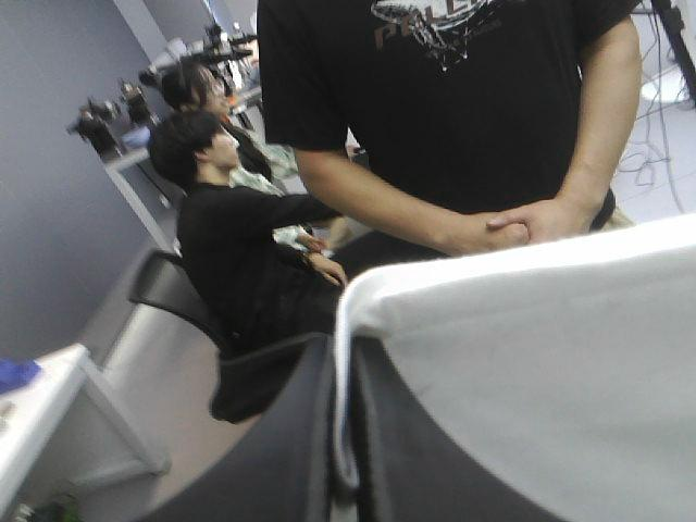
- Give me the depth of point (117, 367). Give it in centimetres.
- 311.2 centimeters
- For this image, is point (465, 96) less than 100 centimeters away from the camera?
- yes
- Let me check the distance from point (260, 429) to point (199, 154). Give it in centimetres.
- 145.7 centimeters
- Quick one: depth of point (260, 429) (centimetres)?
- 8.0 centimeters
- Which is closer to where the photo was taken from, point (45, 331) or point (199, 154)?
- point (199, 154)
